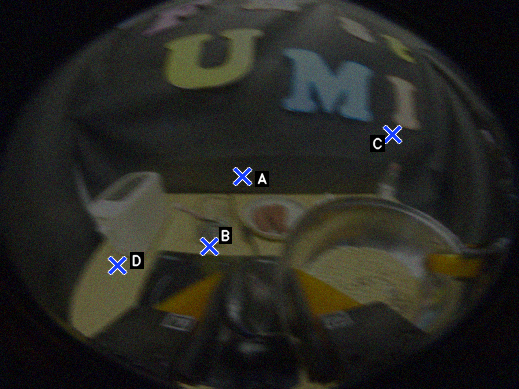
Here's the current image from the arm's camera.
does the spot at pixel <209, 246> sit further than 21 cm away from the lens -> yes
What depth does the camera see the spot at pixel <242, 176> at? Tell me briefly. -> Roughly 66.6 cm.
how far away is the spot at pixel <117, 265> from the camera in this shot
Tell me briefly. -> The depth is 32.2 cm.
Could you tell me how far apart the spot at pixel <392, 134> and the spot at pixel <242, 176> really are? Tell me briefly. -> approx 72.3 cm
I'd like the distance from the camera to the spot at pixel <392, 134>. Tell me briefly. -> The spot at pixel <392, 134> sits about 56.2 cm away.
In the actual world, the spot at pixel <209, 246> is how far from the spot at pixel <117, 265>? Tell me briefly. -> Looks like 29.4 cm.
